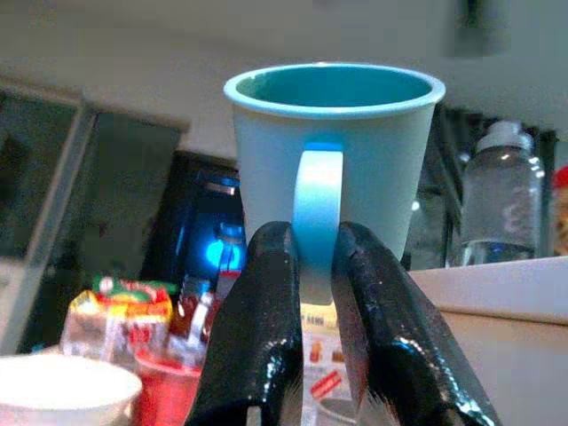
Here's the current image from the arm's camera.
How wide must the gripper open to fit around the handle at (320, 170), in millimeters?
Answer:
12 millimeters.
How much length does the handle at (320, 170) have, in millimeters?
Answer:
43 millimeters.
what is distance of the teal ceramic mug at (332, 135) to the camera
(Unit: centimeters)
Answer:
10.7 centimeters.
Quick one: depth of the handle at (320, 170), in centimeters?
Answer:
9.7 centimeters.
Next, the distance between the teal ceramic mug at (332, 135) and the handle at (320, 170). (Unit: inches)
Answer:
0.6 inches.
